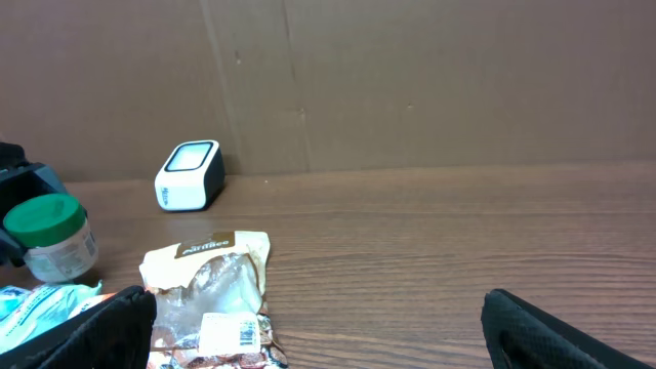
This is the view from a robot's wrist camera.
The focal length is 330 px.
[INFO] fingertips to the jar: 39.3 cm
